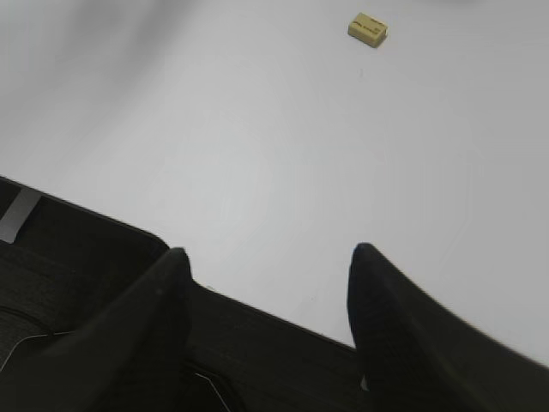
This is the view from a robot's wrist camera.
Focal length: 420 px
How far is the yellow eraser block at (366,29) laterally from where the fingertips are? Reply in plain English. It's 9.5 cm to the right.
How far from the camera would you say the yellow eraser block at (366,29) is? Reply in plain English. Somewhere near 39.6 cm.
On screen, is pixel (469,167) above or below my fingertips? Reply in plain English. In the picture, pixel (469,167) is above the fingertips.
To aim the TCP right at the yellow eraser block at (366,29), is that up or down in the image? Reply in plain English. Shift up, then it points at the yellow eraser block at (366,29).
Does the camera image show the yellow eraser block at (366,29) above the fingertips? Yes.
